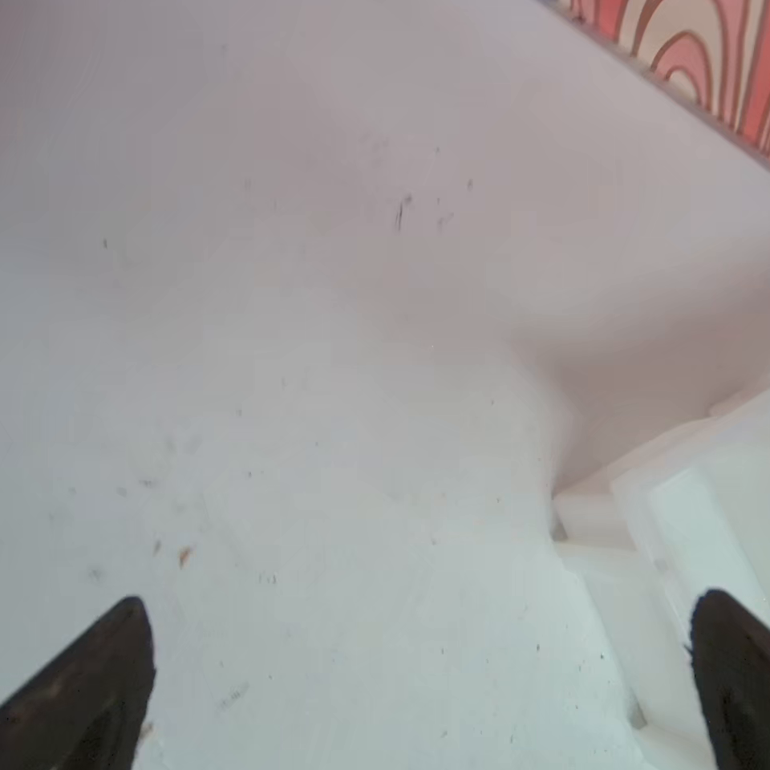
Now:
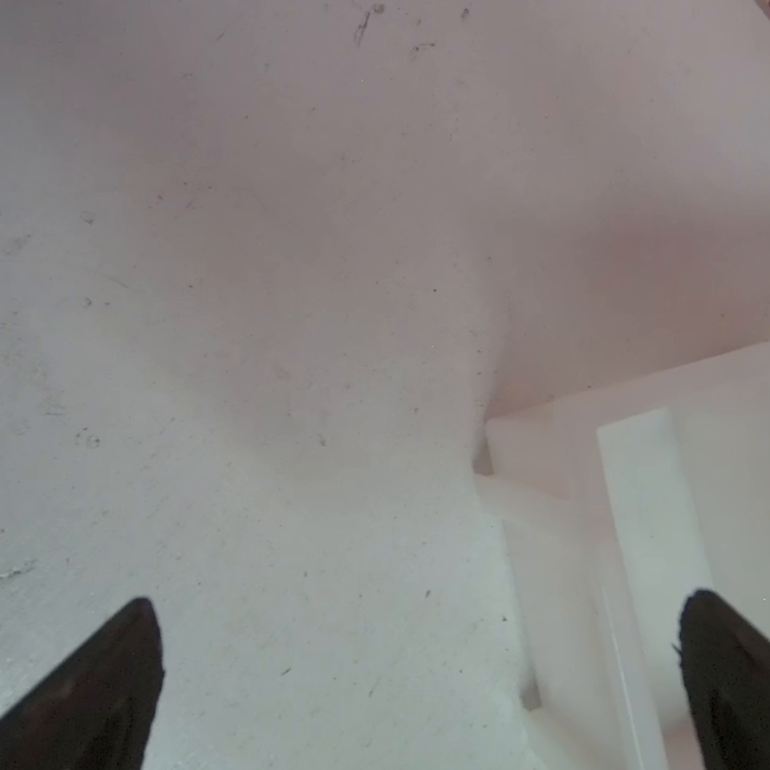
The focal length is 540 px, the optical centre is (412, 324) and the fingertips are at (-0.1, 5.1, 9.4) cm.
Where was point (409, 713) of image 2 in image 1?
[544, 750]
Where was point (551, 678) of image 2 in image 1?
[650, 699]
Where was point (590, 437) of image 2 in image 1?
[643, 497]
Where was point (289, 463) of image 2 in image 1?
[414, 564]
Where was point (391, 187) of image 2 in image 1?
[445, 331]
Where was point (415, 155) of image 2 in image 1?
[457, 302]
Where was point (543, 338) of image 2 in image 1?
[584, 420]
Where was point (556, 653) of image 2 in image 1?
[649, 677]
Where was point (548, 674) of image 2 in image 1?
[646, 695]
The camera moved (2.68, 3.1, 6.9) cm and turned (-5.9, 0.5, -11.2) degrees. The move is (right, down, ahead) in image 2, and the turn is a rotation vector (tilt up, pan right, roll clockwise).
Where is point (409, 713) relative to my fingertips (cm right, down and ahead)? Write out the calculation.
Match in image 1: (544, 750)
Lens distortion: small, but non-square pixels can throw off triangulation
Depth: about 21.0 cm
Right of the camera: about -0.1 cm
Down from the camera: about 14.2 cm
Offset = (right, down, depth) - fingertips = (-0.1, 14.2, 21.0) - (-0.1, 5.1, 9.4) = (0.0, 9.1, 11.6) cm
Is that point where the fingertips would close? no
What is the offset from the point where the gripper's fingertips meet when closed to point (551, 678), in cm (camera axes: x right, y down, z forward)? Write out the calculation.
Match in image 1: (650, 699)
Lens distortion: small, but non-square pixels can throw off triangulation
Depth: about 22.1 cm
Right of the camera: about 5.7 cm
Down from the camera: about 13.6 cm
Offset = (right, down, depth) - fingertips = (5.7, 13.6, 22.1) - (-0.1, 5.1, 9.4) = (5.8, 8.5, 12.7) cm
Is that point where the fingertips would close? no
